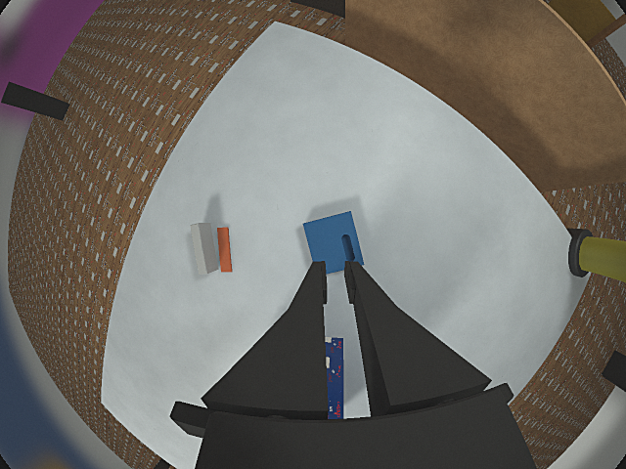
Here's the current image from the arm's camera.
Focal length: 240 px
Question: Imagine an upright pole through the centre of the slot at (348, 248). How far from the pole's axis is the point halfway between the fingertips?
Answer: 15 mm

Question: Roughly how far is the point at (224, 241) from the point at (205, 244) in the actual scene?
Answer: 27 mm

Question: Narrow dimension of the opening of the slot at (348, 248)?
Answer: 10 mm

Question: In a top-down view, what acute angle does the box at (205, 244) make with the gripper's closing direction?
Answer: 80°

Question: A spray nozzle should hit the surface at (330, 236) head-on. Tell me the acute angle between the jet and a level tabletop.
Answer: 90°

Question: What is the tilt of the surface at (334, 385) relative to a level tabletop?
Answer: 90°

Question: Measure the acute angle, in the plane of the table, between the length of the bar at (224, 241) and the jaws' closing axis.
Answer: 87°

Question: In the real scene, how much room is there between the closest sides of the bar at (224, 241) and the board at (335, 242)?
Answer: 105 mm

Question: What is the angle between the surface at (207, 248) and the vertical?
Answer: 1°

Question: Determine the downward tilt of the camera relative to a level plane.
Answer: 83°

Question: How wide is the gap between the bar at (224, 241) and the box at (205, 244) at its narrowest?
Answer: 5 mm

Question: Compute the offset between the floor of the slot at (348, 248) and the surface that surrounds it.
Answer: 9 mm

